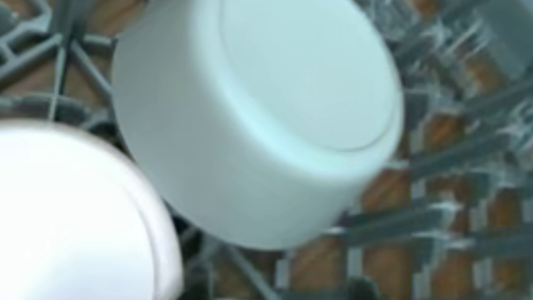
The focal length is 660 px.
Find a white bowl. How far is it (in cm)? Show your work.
Pixel: (252, 69)
Edge pixels: (158, 0), (356, 198)
Size in pixels = √((356 - 158)² + (198 - 0)²) = 280 px
Real size ≈ 9.6 cm
Depth = focal length × real size / size in pixels = 660 × 9.6 / 280 = 22.6 cm
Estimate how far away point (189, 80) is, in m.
0.210
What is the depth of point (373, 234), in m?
0.307
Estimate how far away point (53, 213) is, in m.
0.196
